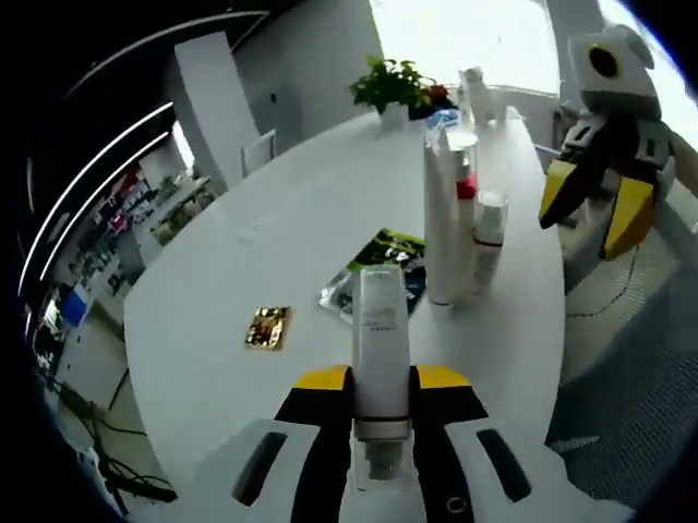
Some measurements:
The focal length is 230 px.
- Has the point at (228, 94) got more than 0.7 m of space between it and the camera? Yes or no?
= yes
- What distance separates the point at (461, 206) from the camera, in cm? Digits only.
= 17.9
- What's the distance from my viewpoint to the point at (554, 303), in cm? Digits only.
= 20.7
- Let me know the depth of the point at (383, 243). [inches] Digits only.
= 13.3
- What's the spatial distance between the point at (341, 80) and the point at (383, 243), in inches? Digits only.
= 99.6
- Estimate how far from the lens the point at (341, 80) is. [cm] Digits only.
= 186.3
